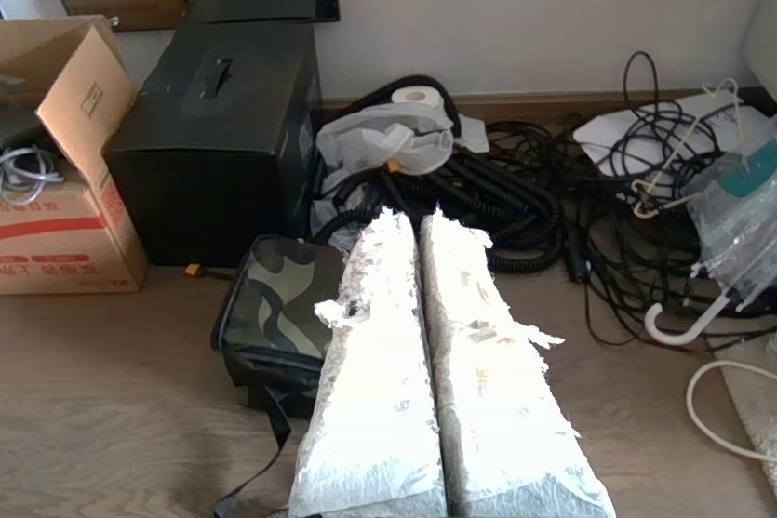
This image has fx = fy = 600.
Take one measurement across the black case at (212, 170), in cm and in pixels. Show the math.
Actual size ≈ 43.3 cm
Edge pixels: (212, 25), (212, 265)
Size in pixels = 265 - 25 = 240 px
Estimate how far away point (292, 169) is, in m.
0.925
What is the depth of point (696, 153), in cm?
102.7
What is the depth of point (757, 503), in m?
0.722
